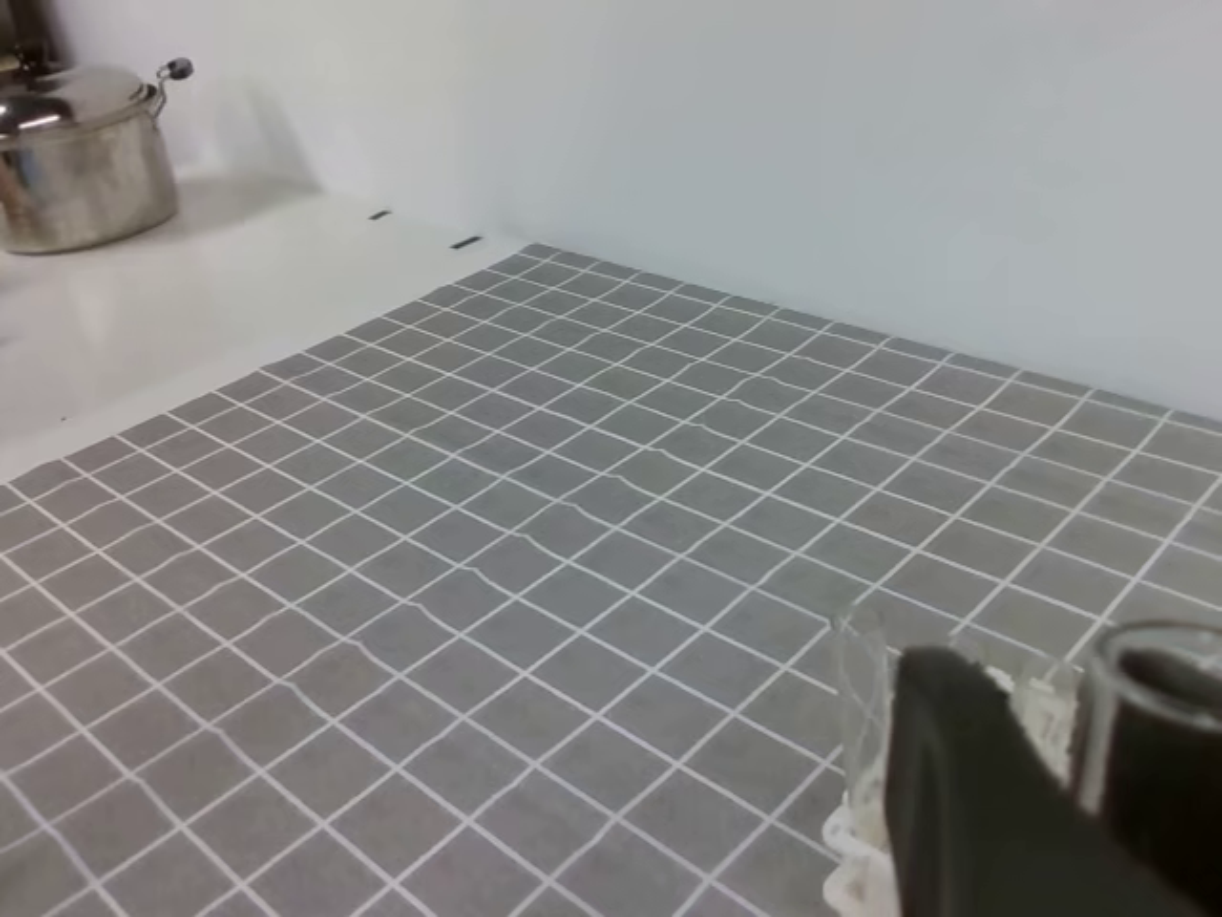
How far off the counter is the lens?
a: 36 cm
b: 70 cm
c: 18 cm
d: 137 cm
a
